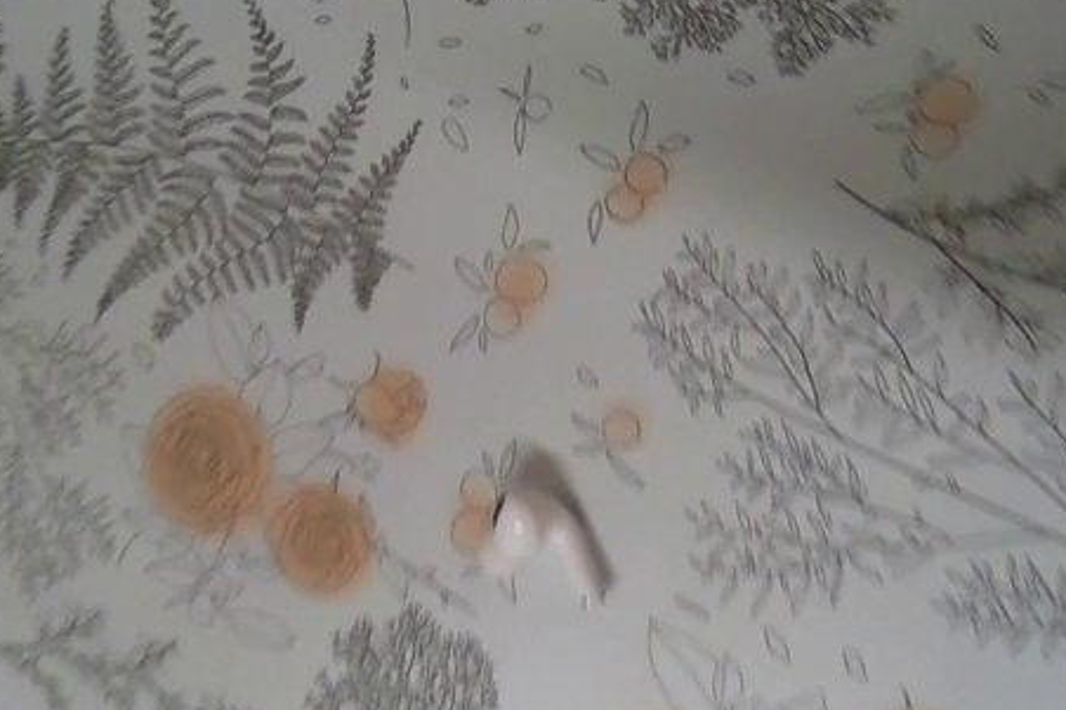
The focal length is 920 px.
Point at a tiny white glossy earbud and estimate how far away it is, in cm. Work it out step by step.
Position in the image: (531, 520)
Edge pixels: (493, 526), (598, 556)
Apparent size = √((598 - 493)² + (556 - 526)²) = 109 px
True size ≈ 2.5 cm
Depth = focal length × true size / apparent size = 920 × 2.5 / 109 = 21.1 cm
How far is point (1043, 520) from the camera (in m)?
0.180
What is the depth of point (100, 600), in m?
0.267
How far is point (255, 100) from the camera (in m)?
0.252
